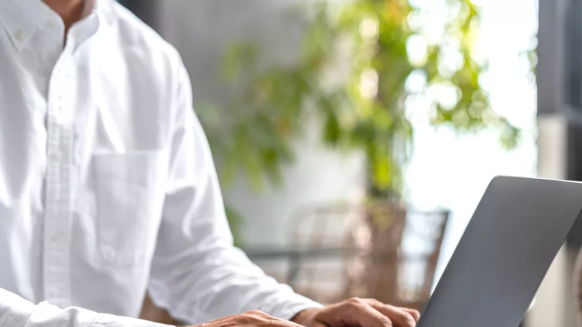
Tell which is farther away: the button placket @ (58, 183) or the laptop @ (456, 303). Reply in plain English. It's the button placket.
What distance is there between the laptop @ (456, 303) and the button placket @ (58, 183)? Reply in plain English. roughly 0.62 meters
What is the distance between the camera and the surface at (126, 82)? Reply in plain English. The depth is 1.55 meters.
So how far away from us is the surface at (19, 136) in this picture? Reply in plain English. Maybe 1.38 meters.
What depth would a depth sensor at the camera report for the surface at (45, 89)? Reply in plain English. Roughly 1.42 meters from the viewpoint.
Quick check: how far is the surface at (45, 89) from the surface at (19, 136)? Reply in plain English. The distance is about 0.08 meters.
